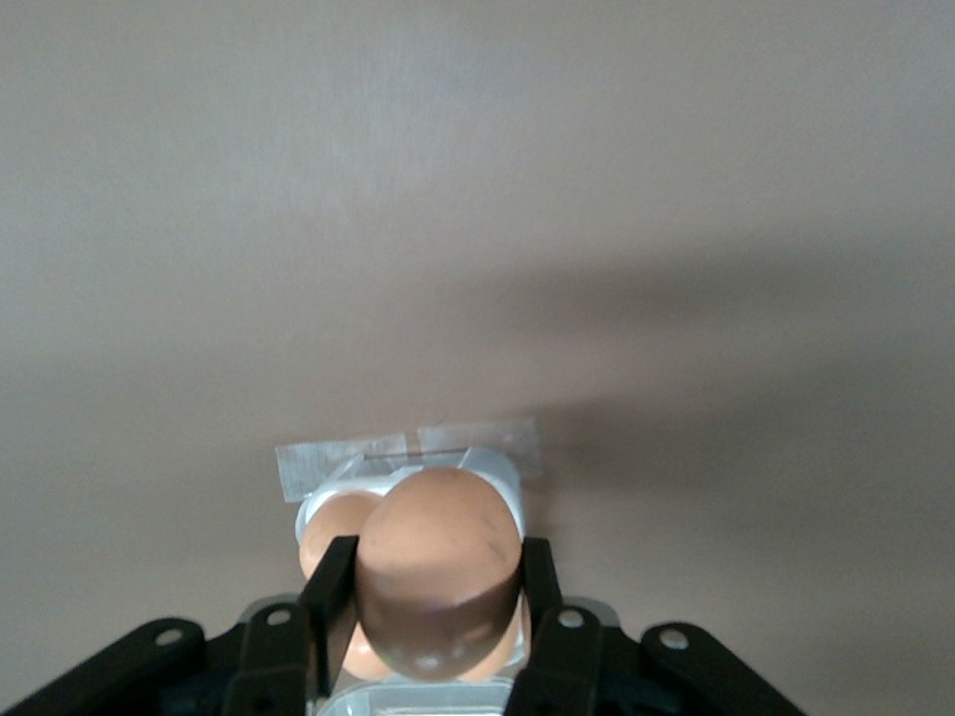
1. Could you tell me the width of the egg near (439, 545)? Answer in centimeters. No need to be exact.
4
